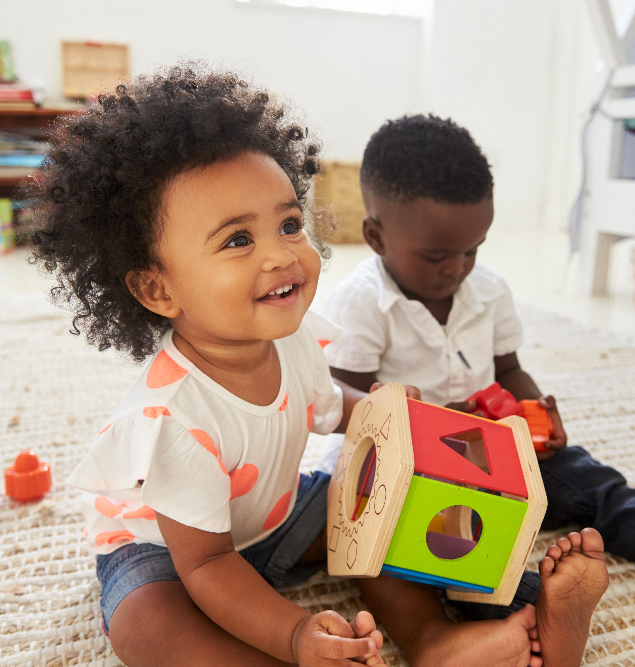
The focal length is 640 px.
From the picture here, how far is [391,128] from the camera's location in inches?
36.1

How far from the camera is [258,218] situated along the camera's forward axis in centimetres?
53

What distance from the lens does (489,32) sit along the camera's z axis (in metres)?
3.37

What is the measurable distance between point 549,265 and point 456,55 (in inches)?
58.9

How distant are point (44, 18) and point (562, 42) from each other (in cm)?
256

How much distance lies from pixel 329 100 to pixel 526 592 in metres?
3.07

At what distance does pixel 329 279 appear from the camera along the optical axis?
2.20 m

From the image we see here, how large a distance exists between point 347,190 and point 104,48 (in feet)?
4.17

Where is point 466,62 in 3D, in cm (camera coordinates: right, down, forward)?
(78, -143, 338)

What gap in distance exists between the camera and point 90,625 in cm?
63

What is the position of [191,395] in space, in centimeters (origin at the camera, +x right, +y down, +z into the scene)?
(-11, 5, 56)

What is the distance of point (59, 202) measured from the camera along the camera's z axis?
546 millimetres

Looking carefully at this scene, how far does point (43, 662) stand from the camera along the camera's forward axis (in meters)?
0.59

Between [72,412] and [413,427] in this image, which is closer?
[413,427]

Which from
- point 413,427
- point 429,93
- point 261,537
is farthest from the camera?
point 429,93

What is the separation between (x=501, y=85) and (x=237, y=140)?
3.32 meters

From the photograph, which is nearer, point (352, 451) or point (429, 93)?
point (352, 451)

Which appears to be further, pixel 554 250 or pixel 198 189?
pixel 554 250

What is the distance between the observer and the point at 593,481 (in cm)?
76

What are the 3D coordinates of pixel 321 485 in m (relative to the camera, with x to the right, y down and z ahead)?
(0.00, 0.17, 0.72)

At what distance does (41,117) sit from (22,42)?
37 centimetres

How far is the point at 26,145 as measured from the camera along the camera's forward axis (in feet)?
8.89

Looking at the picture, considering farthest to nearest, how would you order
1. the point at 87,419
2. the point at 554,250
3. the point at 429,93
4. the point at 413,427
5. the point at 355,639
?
the point at 429,93
the point at 554,250
the point at 87,419
the point at 413,427
the point at 355,639
